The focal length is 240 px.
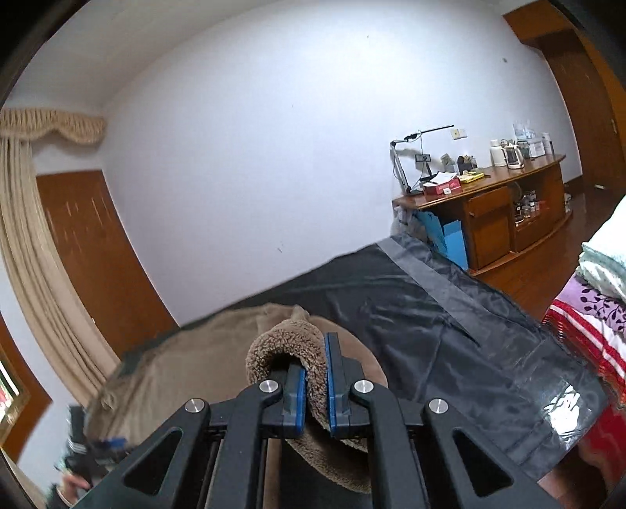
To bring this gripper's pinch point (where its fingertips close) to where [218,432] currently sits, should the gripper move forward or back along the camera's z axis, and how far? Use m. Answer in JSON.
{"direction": "back", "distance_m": 0.068}

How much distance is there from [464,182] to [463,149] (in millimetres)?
536

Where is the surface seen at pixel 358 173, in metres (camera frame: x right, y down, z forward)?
(0.343, -0.779, 1.736)

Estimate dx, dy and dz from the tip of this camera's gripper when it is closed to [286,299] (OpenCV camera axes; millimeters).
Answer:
(-66, 25, 447)

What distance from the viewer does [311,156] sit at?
1.648 meters

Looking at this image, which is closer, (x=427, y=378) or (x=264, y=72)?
(x=427, y=378)

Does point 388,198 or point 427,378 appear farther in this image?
point 388,198

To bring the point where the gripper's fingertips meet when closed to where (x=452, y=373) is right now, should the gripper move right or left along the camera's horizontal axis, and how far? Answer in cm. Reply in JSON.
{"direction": "right", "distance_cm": 15.1}

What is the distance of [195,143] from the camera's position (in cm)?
145.5

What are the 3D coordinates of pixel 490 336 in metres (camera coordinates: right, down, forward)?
(0.214, 0.076, 0.229)

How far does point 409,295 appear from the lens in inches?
15.21

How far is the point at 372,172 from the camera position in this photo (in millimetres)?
1746

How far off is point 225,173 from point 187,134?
46.8cm

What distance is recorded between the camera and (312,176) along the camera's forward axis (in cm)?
170.2

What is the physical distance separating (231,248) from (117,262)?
102.9 centimetres

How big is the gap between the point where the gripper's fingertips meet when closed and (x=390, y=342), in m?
0.218

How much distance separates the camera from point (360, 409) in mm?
69

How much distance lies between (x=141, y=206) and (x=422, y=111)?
8.177 ft

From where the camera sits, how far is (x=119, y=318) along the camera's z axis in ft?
4.445

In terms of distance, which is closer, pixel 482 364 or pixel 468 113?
pixel 482 364

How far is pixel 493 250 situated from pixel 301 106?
1821 mm

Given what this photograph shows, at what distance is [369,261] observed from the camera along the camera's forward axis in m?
0.579

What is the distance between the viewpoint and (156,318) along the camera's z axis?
173.6 cm

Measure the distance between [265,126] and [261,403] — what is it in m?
1.862

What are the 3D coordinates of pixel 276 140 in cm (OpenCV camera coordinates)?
(-27.1, -97.6, 156.6)
